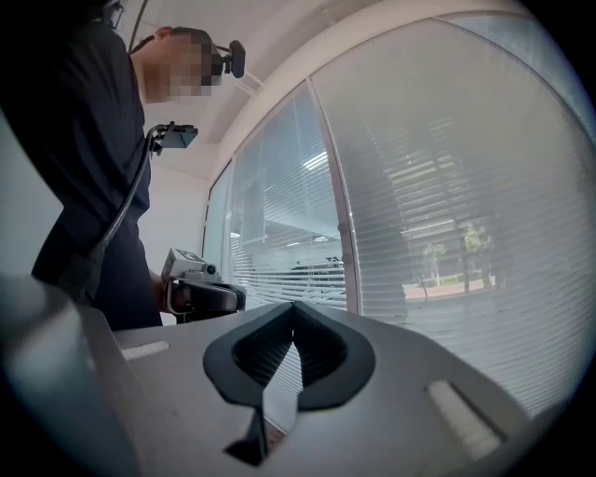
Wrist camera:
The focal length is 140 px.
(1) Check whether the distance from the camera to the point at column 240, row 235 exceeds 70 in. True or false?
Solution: false
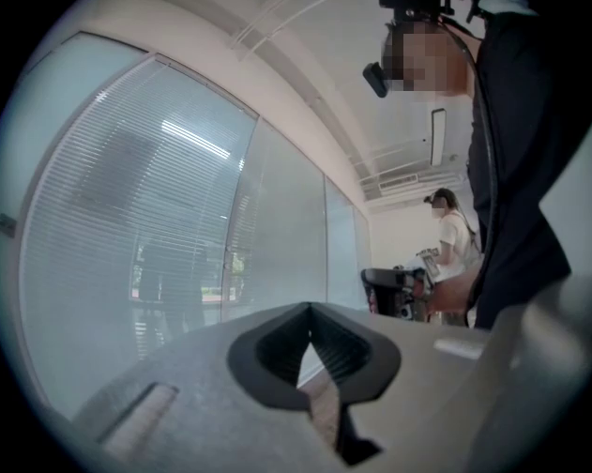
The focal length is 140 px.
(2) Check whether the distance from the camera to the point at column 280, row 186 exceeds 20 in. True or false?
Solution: true
